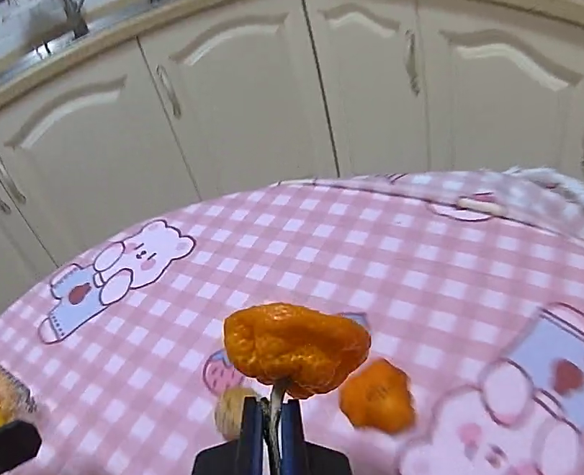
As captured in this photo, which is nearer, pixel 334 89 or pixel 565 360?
pixel 565 360

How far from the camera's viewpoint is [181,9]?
0.925m

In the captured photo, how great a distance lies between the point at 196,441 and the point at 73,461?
77 mm

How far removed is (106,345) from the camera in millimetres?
266

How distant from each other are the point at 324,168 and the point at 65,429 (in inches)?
47.92

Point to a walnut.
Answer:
[231,413]

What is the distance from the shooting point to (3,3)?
3.797 ft

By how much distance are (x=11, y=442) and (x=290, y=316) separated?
12.1 centimetres

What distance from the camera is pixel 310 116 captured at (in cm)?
124.7

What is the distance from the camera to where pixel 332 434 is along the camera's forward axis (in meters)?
0.193

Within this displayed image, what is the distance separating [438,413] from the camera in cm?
18.9

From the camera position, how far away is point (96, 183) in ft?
3.343

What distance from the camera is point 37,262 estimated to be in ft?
3.351

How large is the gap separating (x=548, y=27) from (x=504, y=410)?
0.602 metres

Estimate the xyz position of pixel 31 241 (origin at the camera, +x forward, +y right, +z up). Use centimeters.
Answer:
(98.6, -65.3, 1.0)

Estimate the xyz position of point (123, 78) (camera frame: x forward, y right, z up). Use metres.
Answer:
(0.937, -0.381, 0.380)

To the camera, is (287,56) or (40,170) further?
(287,56)

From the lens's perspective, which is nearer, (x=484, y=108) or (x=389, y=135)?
(x=484, y=108)

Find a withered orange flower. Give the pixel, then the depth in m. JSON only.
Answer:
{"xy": [294, 352], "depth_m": 0.108}
